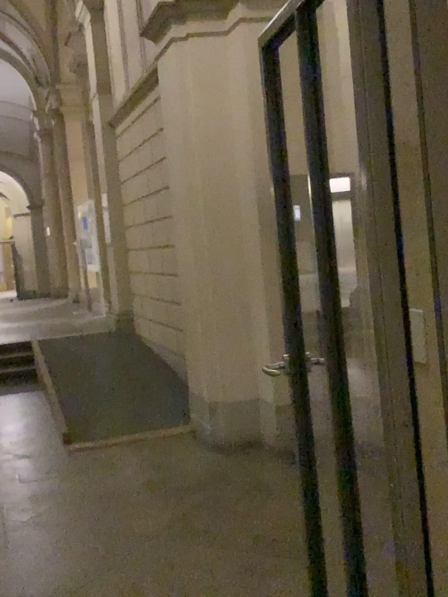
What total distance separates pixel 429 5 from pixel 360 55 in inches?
6.9

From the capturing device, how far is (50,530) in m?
4.01

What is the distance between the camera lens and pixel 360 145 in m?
1.75

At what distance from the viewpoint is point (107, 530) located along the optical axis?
3.96 metres

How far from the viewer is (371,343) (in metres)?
1.88

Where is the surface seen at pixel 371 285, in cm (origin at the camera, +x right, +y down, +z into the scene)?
(34, -3, 180)

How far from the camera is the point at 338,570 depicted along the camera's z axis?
228cm

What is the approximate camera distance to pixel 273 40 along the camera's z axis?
2083 mm

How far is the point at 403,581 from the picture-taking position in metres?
1.82

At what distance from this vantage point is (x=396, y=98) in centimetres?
170

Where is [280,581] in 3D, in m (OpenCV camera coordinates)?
(0.23, 1.18, 3.29)

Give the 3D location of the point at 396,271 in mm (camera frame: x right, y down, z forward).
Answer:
(379, -60, 1720)

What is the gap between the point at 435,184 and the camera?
1.61m
